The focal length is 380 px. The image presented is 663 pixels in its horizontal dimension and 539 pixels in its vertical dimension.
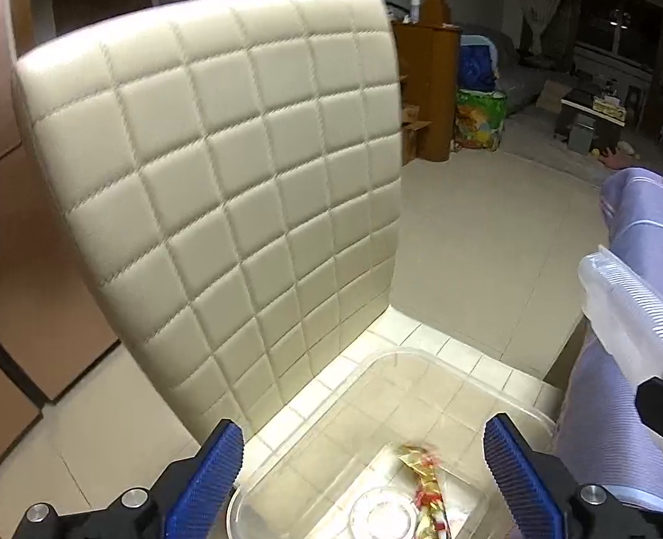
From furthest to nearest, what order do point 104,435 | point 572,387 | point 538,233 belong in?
point 538,233
point 104,435
point 572,387

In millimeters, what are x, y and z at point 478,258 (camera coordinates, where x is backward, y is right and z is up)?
(-1492, 611, 58)

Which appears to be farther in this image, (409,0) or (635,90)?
(635,90)

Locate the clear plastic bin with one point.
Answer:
(303, 457)

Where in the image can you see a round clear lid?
[381, 519]

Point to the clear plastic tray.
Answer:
(652, 327)

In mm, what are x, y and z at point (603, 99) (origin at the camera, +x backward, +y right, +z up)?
(-2407, 2299, 1609)

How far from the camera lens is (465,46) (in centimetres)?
218.0

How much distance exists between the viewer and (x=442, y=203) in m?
1.837

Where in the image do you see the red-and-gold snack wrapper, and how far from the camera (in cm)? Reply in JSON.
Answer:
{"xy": [426, 509], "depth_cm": 35.2}

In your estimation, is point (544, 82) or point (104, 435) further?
point (544, 82)

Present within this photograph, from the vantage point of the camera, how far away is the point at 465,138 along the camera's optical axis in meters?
2.384

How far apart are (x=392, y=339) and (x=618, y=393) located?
435 mm

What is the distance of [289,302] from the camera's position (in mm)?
430

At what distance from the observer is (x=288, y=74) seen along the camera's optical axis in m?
0.320

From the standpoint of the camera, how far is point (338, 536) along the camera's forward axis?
1.179 feet

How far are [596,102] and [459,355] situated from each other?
3129mm

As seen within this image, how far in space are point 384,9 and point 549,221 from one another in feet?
5.668

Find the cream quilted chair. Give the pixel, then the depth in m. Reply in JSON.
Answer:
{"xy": [228, 200], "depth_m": 0.319}

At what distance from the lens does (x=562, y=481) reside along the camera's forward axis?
0.067 m

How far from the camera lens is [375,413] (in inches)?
16.59

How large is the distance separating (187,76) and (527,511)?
1.064ft
